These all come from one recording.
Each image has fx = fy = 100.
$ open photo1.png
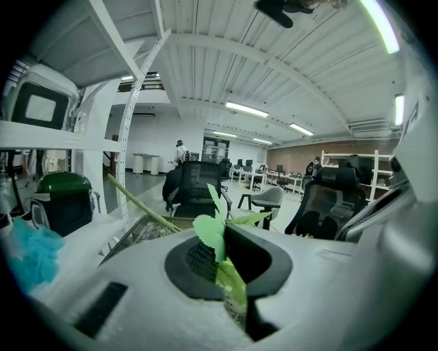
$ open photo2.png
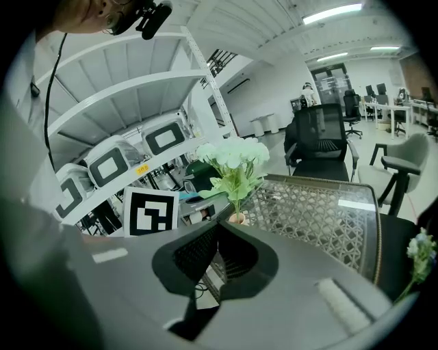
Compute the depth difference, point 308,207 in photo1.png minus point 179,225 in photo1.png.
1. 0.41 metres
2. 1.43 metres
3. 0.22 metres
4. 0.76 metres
3.

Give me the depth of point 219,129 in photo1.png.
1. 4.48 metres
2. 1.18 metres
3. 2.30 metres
1.

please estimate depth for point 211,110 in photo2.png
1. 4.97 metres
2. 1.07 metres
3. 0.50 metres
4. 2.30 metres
2.

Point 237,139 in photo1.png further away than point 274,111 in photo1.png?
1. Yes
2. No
1.

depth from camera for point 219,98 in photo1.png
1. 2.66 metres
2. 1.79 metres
1.

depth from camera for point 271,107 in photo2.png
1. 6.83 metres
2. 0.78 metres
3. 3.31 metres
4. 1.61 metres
3.

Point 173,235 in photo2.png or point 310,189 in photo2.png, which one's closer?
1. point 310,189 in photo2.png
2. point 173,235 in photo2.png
2.

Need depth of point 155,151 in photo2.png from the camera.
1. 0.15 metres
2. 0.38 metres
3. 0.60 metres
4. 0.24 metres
3.

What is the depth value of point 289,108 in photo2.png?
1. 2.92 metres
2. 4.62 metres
1.

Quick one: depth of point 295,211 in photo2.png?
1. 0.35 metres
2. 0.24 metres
1.

